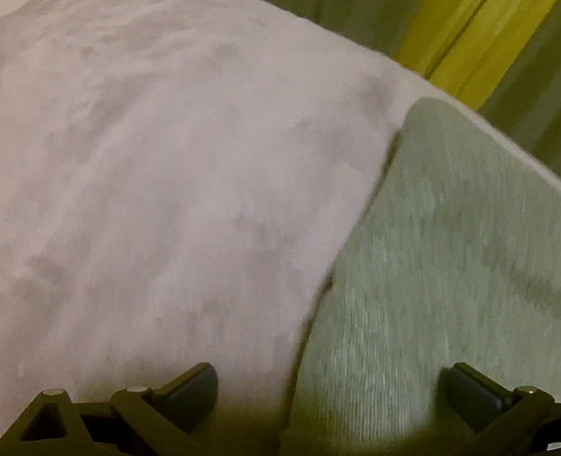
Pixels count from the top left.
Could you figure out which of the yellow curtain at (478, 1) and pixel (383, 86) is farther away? The yellow curtain at (478, 1) is the more distant one.
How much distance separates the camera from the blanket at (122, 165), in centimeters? Looks like 20.3 centimeters.
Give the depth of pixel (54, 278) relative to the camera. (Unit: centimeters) It's about 15.1 centimeters away.
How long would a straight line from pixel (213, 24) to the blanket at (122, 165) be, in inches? About 8.5 inches.
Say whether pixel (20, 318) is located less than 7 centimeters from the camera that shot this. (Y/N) N
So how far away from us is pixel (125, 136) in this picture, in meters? The depth is 0.216 meters.
